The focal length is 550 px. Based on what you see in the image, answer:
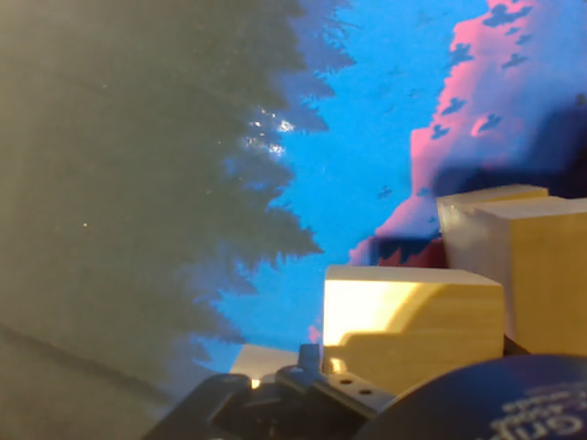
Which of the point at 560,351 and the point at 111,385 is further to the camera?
the point at 111,385

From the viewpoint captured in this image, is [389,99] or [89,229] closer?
[389,99]

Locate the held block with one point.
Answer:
[411,324]

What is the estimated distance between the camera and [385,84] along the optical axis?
0.387 m

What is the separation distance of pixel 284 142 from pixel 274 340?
0.484 feet

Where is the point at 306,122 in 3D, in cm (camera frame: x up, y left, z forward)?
(6.9, -0.9, 39.4)

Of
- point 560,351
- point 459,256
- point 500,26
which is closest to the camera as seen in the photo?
point 560,351

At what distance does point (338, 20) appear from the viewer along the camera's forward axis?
0.384 meters

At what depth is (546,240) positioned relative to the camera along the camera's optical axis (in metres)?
0.222

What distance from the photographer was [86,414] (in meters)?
0.434

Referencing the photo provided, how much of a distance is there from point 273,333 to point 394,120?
0.180m

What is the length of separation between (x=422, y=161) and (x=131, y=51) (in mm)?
221

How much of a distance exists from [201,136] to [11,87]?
14.0 cm

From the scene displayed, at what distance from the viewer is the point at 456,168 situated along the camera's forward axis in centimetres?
39.0

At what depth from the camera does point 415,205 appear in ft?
1.297

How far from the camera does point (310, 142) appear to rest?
1.298ft

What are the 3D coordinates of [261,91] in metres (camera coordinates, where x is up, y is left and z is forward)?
(0.092, 0.023, 0.394)

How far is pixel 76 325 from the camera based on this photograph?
42.5cm
